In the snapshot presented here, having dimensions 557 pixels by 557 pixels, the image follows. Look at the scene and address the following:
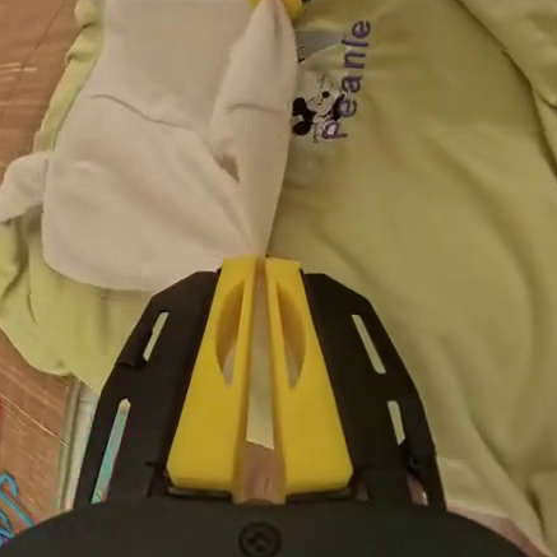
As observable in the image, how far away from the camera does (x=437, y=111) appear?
0.726 feet

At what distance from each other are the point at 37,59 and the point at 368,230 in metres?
0.492

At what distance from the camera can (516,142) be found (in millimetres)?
195

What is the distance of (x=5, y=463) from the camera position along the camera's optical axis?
1.023 feet

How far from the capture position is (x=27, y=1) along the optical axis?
1.352 ft

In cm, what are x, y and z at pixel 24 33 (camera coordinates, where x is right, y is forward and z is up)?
(-39.3, 39.1, 37.5)

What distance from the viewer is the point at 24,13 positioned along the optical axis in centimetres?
40.5

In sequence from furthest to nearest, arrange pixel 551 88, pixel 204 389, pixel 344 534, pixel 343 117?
pixel 343 117 → pixel 551 88 → pixel 204 389 → pixel 344 534

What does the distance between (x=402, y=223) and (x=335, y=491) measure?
7.52 inches

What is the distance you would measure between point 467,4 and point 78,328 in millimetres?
396

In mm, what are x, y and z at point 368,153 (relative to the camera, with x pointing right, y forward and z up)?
(64, 239, 87)

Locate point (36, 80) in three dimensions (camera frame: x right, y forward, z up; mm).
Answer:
(-315, 360, 255)

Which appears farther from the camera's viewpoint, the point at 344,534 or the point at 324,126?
the point at 324,126

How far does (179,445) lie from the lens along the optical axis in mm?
67

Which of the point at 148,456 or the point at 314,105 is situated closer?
the point at 148,456

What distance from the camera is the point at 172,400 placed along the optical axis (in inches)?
2.96

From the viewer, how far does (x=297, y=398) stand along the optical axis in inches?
3.08

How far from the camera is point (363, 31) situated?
0.237 m

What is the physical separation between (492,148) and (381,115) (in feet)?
0.269

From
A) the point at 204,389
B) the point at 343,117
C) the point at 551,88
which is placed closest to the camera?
the point at 204,389

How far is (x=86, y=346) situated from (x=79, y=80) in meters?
0.255

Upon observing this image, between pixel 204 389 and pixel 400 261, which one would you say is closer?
pixel 204 389

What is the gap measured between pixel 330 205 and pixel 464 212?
3.51 inches
